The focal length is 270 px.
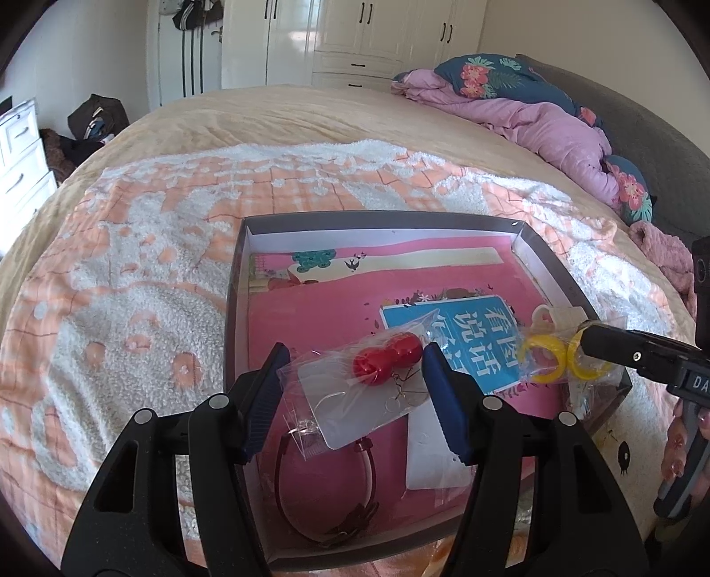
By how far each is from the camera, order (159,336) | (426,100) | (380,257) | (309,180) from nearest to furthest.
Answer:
(159,336), (380,257), (309,180), (426,100)

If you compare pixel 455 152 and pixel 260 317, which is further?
pixel 455 152

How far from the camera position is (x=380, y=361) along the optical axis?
11.0 centimetres

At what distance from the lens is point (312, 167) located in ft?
1.176

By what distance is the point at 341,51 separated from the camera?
1.715 metres

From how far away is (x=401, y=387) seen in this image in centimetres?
11.6

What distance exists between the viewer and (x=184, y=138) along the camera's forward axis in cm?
45.3

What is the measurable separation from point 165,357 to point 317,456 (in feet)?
0.389

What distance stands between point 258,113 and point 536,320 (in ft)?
2.506

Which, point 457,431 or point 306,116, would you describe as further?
point 306,116

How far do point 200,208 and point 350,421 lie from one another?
0.901 feet

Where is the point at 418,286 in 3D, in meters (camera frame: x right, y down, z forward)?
(0.053, 0.003, 0.222)

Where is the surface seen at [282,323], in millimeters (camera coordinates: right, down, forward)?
(-49, 27, 182)

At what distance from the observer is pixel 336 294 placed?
0.670 ft

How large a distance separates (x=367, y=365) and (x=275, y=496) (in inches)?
3.35

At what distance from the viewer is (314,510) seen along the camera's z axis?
0.100 m

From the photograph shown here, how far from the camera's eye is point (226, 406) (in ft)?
0.224

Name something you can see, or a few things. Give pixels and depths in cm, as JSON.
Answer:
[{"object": "dark red headband", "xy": [368, 466], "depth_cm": 12.1}, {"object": "pink quilt", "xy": [555, 129], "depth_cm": 71.9}, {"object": "white card", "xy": [439, 457], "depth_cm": 12.5}, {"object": "dark grey tray", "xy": [235, 284], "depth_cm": 16.1}, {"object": "orange-and-white fleece blanket", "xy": [133, 275], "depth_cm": 18.8}]
